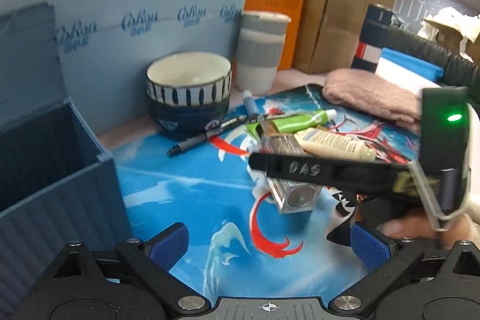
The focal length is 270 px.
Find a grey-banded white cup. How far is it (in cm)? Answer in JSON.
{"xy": [261, 52], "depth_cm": 40.9}
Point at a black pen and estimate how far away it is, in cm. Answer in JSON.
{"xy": [206, 134], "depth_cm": 32.0}
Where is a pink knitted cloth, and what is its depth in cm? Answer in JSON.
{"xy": [373, 100], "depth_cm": 47.0}
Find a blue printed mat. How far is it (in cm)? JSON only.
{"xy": [184, 185], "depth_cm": 25.8}
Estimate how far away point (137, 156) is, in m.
0.277
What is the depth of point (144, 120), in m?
0.337
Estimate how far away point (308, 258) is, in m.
0.217
